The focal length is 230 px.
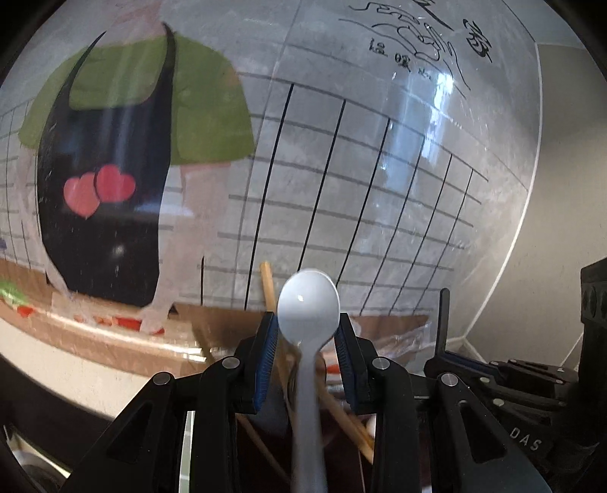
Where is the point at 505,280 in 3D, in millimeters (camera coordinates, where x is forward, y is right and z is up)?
(282, 336, -40)

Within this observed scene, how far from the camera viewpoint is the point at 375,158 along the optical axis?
0.556 ft

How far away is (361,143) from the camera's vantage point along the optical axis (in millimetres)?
162

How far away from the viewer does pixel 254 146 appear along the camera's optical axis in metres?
0.148

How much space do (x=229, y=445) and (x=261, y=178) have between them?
0.513 feet

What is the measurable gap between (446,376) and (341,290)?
0.521ft

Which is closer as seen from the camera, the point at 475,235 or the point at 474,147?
the point at 474,147

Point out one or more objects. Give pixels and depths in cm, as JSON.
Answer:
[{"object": "white spoon", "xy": [308, 299], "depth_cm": 12.6}]

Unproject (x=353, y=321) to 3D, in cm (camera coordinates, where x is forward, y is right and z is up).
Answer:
(24.5, 5.3, -7.1)

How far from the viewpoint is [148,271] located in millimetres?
168

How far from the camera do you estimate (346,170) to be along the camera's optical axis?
0.169 metres

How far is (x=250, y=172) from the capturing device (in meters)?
0.155

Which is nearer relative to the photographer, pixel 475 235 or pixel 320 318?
pixel 320 318

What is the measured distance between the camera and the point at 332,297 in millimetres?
127

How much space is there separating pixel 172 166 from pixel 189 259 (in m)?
0.075

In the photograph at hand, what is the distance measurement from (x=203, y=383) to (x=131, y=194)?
15.2cm

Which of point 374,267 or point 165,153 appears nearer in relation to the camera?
point 165,153

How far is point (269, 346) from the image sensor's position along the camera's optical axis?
94 millimetres
